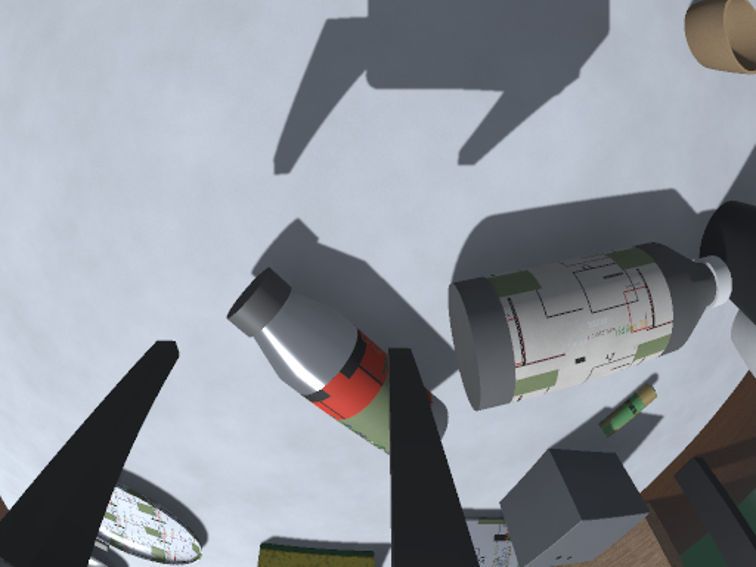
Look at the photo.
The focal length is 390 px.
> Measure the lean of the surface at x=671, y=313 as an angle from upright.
Approximately 69°.
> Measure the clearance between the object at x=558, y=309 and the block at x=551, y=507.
Approximately 0.111 m.
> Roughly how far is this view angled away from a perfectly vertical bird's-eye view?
Approximately 26°.
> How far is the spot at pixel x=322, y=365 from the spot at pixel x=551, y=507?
Approximately 0.210 m.
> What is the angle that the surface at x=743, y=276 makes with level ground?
Approximately 83°.
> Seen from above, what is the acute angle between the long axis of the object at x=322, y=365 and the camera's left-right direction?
Approximately 48°.
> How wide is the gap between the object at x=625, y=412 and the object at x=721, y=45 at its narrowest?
Approximately 0.220 m.
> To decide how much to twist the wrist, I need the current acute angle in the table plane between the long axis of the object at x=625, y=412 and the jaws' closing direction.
Approximately 45°.
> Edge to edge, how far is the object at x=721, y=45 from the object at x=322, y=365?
Approximately 0.240 m.
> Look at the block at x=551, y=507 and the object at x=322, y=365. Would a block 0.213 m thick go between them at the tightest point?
No.
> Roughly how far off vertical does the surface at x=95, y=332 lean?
Approximately 90°.
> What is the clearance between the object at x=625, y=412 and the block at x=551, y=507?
Approximately 0.028 m.
